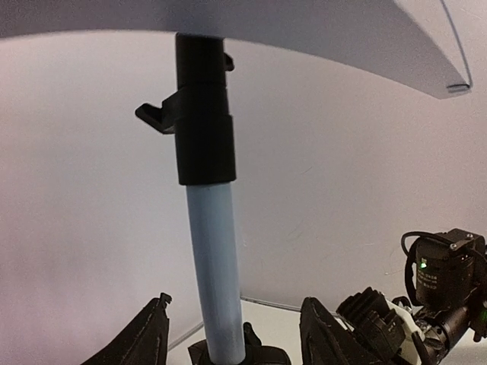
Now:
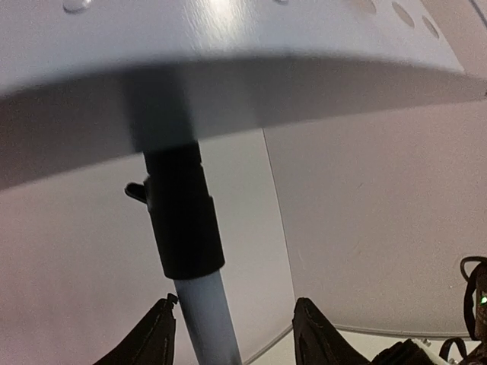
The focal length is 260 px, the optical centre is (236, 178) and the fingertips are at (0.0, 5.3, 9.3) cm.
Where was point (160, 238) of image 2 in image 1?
[182, 149]
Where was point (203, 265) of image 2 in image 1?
[218, 177]
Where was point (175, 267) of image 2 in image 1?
[194, 175]
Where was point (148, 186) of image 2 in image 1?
[169, 104]
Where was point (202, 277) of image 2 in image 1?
[218, 185]
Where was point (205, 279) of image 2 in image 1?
[220, 188]
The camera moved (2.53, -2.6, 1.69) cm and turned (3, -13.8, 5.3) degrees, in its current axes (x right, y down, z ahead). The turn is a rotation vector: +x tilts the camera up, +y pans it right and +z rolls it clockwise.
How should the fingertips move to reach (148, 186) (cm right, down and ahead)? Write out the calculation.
Same point in image 1: (169, 104)
Lens distortion: small
Corrected for the turn = (169, 104) rotated by (-3, 13.8, -5.3) degrees = (228, 124)
Disparity in x = 228 − 148 = 80 px
Pixels from centre = 228 − 236 = -8 px
Depth = (focal length × move right − pixels from centre × move ahead) / disparity = (260 × 2.53 − (-8) × 1.69) / 80 = (657.8 − (-13.52)) / 80 = 671.32 / 80 = 8.4 cm
Right of the camera ≈ -3.0 cm
Down from the camera ≈ 0.3 cm
Offset = (right, down, depth) − fingertips = (-3.0, 0.3, 8.4) − (0.0, 5.3, 9.3) = (-3.0, -5.0, -0.9) cm
If I closed now, would that point be between the fingertips? no
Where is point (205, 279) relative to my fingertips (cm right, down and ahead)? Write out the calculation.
Same point in image 1: (220, 188)
Lens distortion: too large to triangulate
Depth ≈ 8.9 cm
Right of the camera ≈ -1.1 cm
Down from the camera ≈ 3.7 cm
Offset = (right, down, depth) − fingertips = (-1.1, 3.7, 8.9) − (0.0, 5.3, 9.3) = (-1.1, -1.6, -0.4) cm
If I closed now, would that point be between the fingertips? maybe
